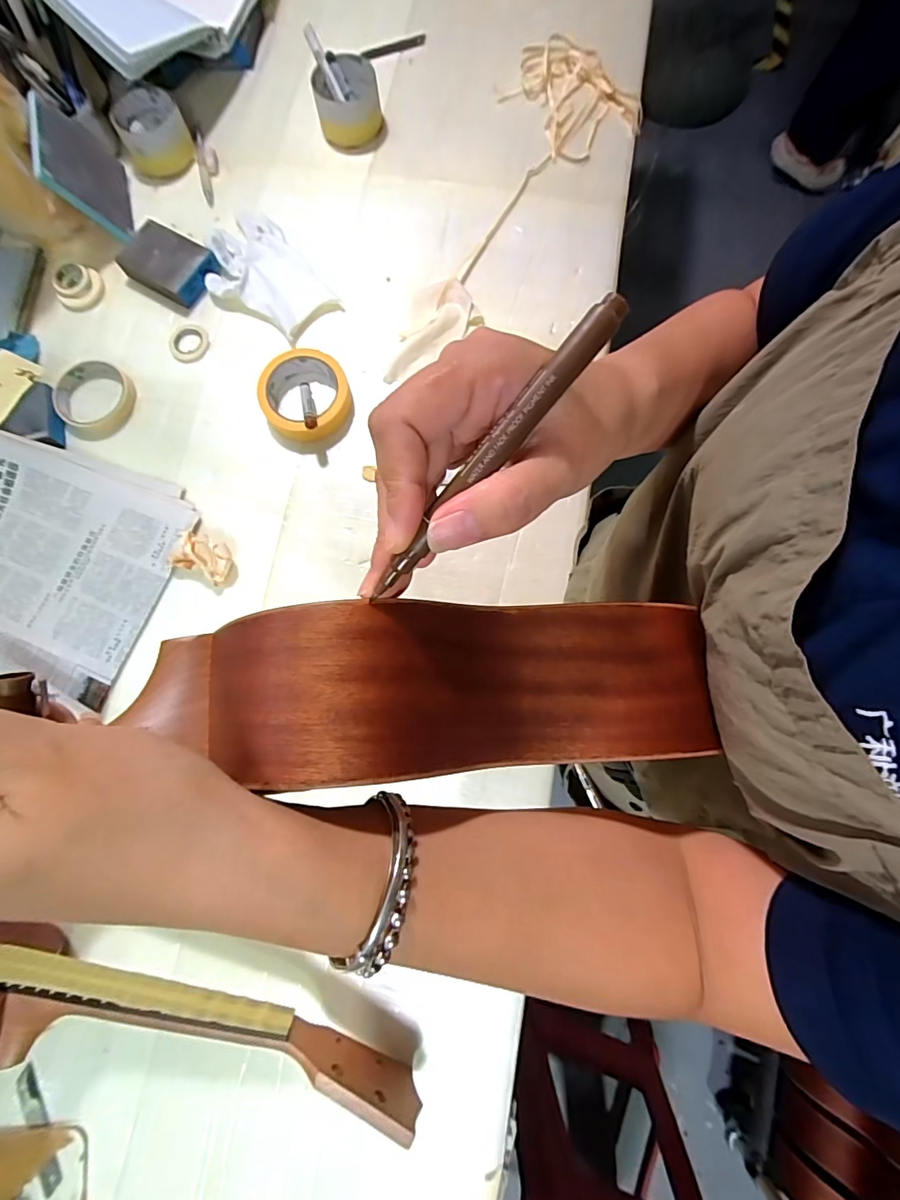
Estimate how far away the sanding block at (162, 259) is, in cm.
58.5
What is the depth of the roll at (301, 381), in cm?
54.2
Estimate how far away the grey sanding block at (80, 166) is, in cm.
57.8
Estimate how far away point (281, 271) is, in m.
0.574
